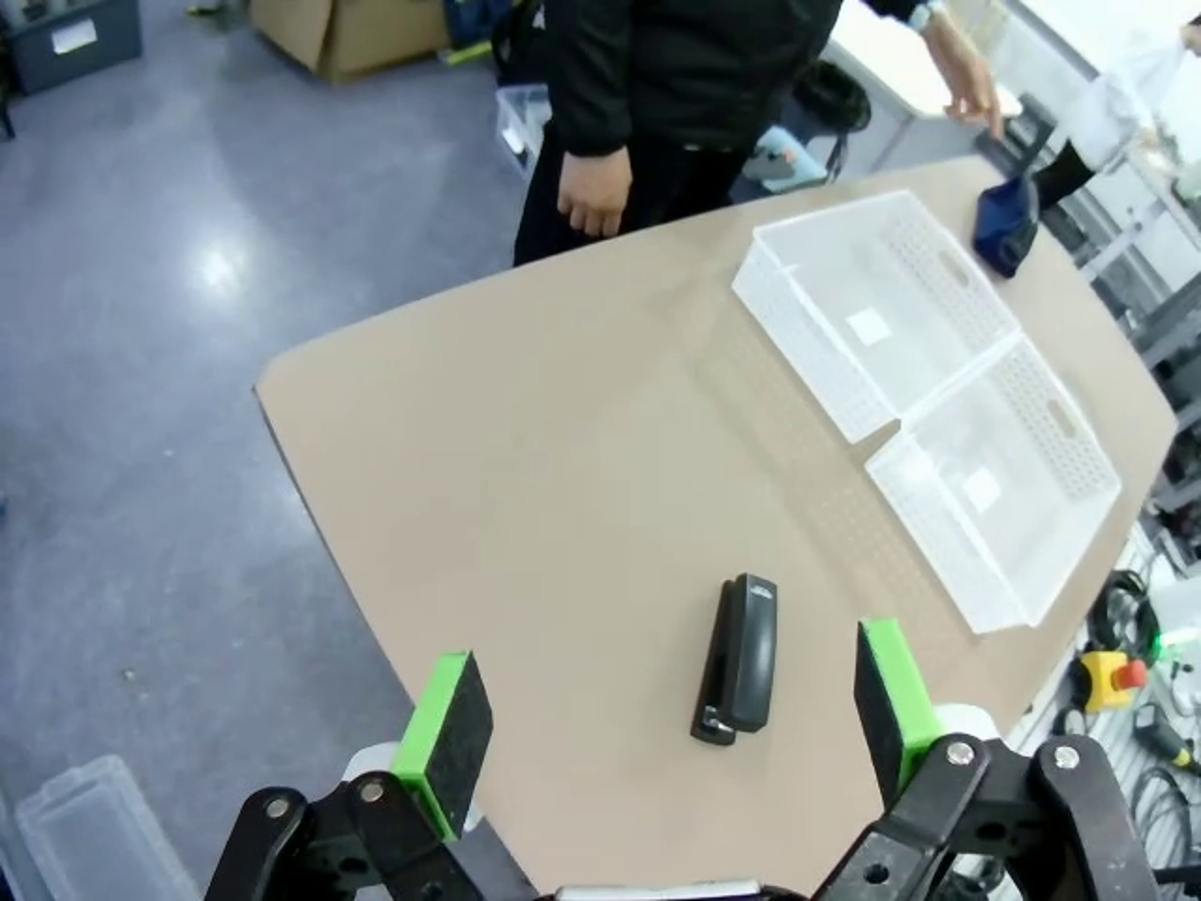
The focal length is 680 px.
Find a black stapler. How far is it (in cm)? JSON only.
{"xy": [740, 667], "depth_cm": 42.5}
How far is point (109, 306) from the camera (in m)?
1.340
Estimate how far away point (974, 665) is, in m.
0.539
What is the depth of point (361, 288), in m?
1.565
